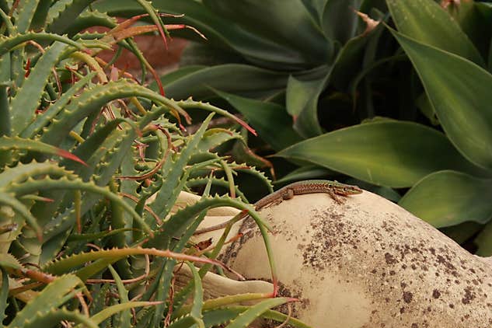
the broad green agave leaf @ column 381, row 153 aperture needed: 0.3 ft
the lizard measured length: 0.6 ft
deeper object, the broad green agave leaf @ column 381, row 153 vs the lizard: the broad green agave leaf
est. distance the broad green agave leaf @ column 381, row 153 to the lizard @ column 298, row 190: 2.6 ft
